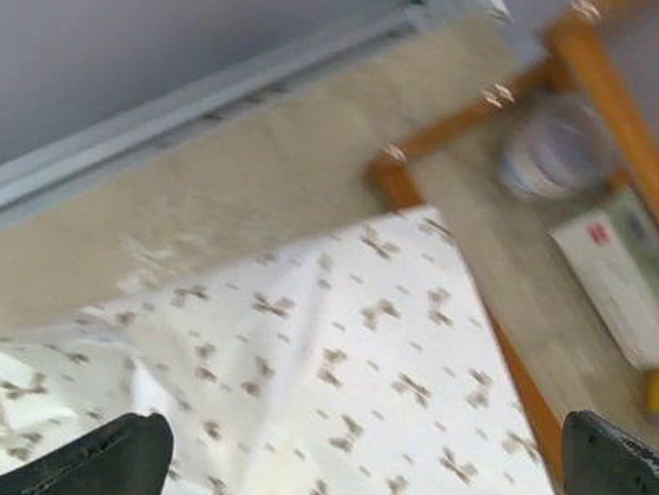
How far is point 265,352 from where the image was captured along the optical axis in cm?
32.1

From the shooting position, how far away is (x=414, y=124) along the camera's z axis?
0.48m

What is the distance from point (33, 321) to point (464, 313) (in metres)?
0.22

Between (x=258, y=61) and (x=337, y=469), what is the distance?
0.925 ft

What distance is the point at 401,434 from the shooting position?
0.34m

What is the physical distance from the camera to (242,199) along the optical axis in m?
0.42

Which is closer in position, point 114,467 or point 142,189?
point 114,467

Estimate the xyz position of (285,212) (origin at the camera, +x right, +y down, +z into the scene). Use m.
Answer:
(-0.025, -0.020, 0.429)

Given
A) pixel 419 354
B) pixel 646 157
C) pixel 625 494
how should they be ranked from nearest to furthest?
1. pixel 625 494
2. pixel 646 157
3. pixel 419 354

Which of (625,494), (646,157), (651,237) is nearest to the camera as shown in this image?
(625,494)

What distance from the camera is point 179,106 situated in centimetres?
46.5

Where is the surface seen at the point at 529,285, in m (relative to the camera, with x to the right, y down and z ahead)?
(0.138, 0.026, 0.475)

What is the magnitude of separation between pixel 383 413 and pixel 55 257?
186 mm

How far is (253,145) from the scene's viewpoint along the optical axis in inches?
17.11

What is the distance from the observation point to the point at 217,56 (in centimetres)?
46.8

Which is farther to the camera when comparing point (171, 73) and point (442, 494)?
point (171, 73)

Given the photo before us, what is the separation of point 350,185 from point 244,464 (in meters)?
0.20

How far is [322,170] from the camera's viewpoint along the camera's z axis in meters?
0.45

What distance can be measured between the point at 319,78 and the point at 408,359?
206mm

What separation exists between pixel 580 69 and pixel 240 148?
0.20 m

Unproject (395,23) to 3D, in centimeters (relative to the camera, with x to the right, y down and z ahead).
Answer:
(4.8, -15.9, 52.0)

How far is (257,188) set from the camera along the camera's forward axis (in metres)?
0.43

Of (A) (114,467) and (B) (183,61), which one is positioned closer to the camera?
(A) (114,467)
